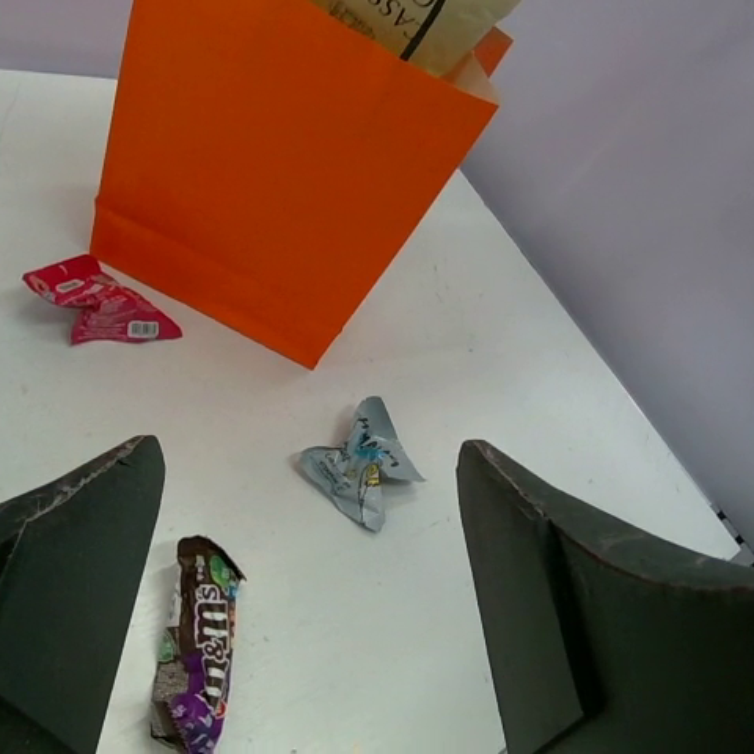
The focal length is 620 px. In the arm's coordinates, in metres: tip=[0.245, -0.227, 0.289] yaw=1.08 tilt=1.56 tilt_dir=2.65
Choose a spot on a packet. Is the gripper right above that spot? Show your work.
Packet: at (349, 470)
Going straight down, the gripper lands at: (110, 689)
Offset right in the image ≈ 0.140 m
Offset up in the image ≈ 0.168 m
Image right, in the arm's axes = (cos(yaw), sin(yaw)) = (cos(1.08), sin(1.08)) = (0.471, 0.882)
Image up, in the arm's axes = (-sin(yaw), cos(yaw)) = (-0.882, 0.471)
Move = offset right × image right + offset up × image up = 0.140 × (0.471, 0.882) + 0.168 × (-0.882, 0.471) = (-0.082, 0.203) m
Target = tip + move = (0.245, -0.227) + (-0.082, 0.203) = (0.163, -0.024) m
Distance to move = √((-0.082)² + 0.203²) = 0.219 m
Lined up (within 0.02 m)? 0.219 ≥ 0.02, so no
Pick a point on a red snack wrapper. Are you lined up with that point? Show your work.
Red snack wrapper: at (115, 313)
Going straight down, the gripper lands at: (110, 689)
Offset right in the image ≈ -0.057 m
Offset up in the image ≈ 0.238 m
Image right, in the arm's axes = (cos(yaw), sin(yaw)) = (cos(1.08), sin(1.08)) = (0.471, 0.882)
Image up, in the arm's axes = (-sin(yaw), cos(yaw)) = (-0.882, 0.471)
Move = offset right × image right + offset up × image up = -0.057 × (0.471, 0.882) + 0.238 × (-0.882, 0.471) = (-0.237, 0.062) m
Target = tip + move = (0.245, -0.227) + (-0.237, 0.062) = (0.008, -0.165) m
Distance to move = √((-0.237)² + 0.062²) = 0.245 m
Lined up (within 0.02 m)? 0.245 ≥ 0.02, so no
